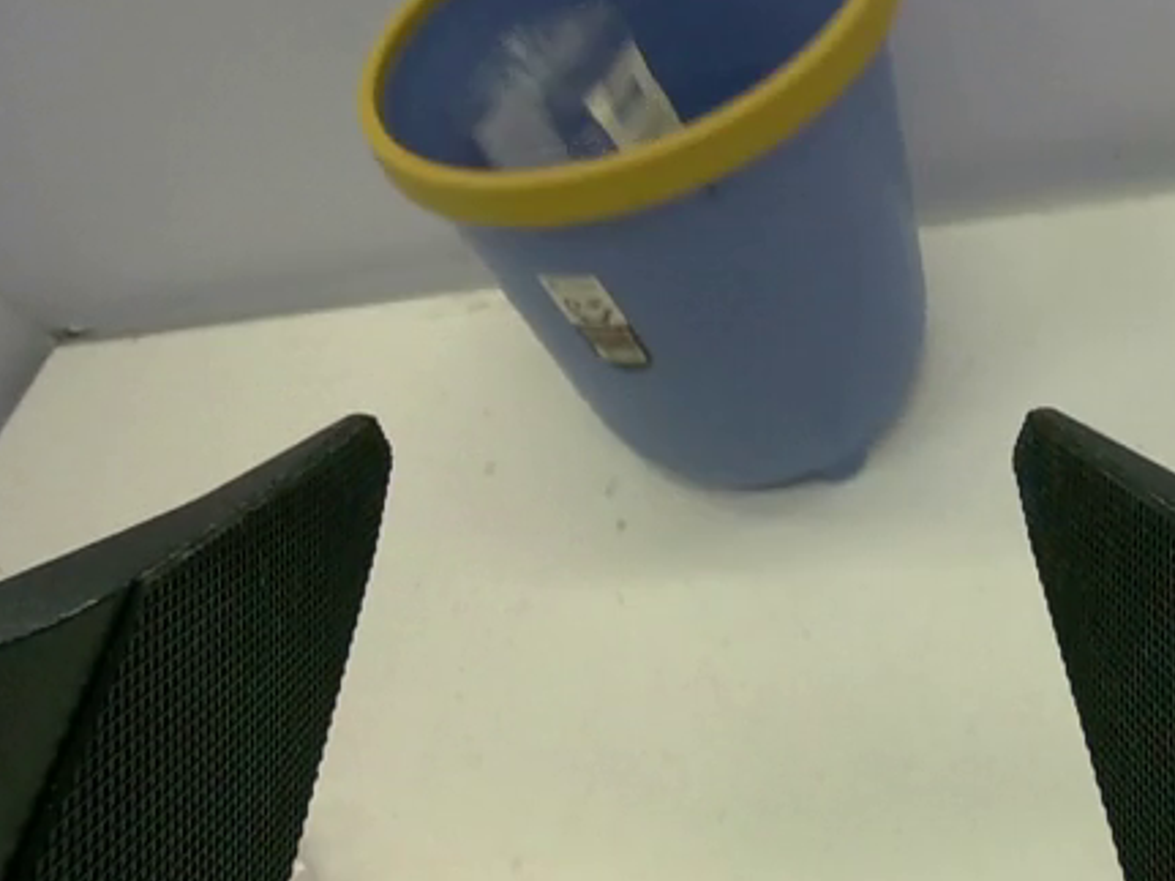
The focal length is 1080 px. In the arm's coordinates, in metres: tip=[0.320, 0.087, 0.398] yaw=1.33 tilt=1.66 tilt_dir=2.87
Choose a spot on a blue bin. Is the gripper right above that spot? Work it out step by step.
Blue bin: pixel (740, 249)
Spot straight below the gripper: below the picture
Offset right in the picture ≈ -0.041 m
Offset up in the picture ≈ 0.218 m
Picture right, in the arm's axes = (cos(yaw), sin(yaw)) = (cos(1.33), sin(1.33)) = (0.238, 0.971)
Picture up, in the arm's axes = (-sin(yaw), cos(yaw)) = (-0.971, 0.238)
Move = offset right × picture right + offset up × picture up = -0.041 × (0.238, 0.971) + 0.218 × (-0.971, 0.238) = (-0.221, 0.012) m
Target = tip + move = (0.320, 0.087) + (-0.221, 0.012) = (0.099, 0.099) m
Distance to move = √((-0.221)² + 0.012²) = 0.221 m
Lined up (within 0.02 m)? 0.221 ≥ 0.02, so no
